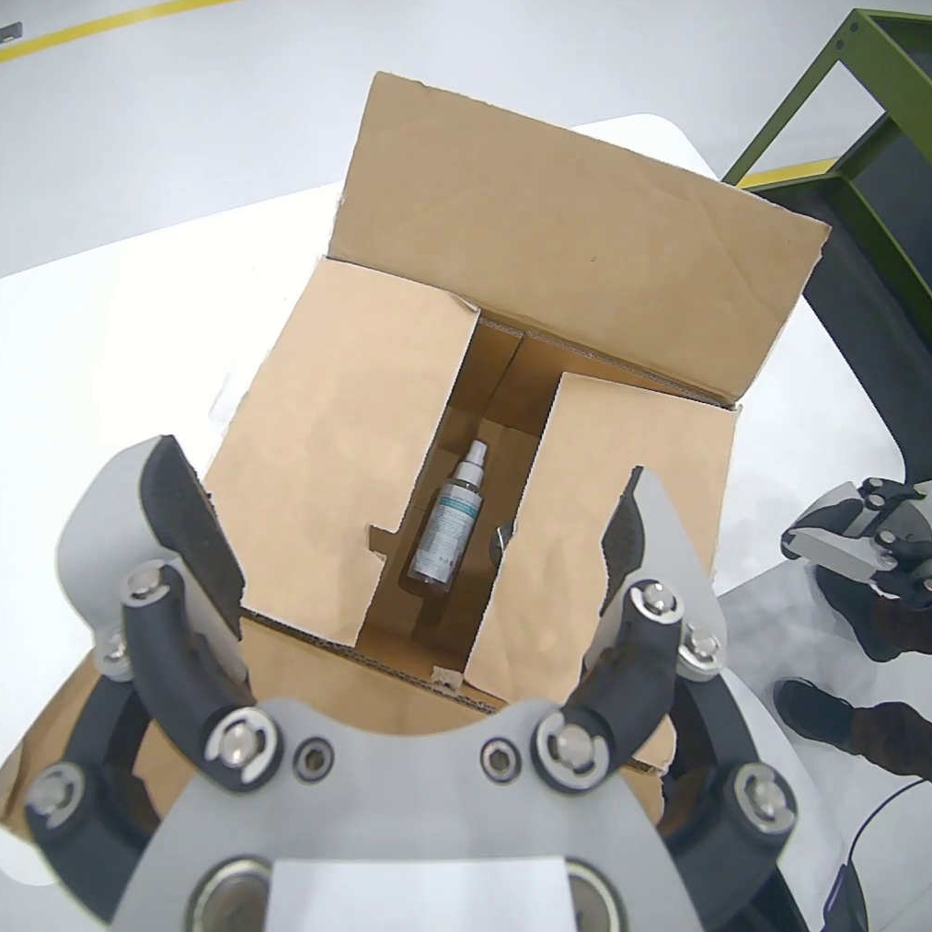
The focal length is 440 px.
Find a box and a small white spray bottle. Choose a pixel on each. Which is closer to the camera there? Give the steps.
Box: pixel (565, 299), depth: about 30.2 cm
Small white spray bottle: pixel (459, 501), depth: about 37.2 cm
Depths: 30.2 < 37.2
Closer to the camera: box
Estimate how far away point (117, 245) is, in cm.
48.6
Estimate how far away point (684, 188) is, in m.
0.27
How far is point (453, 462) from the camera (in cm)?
43.0
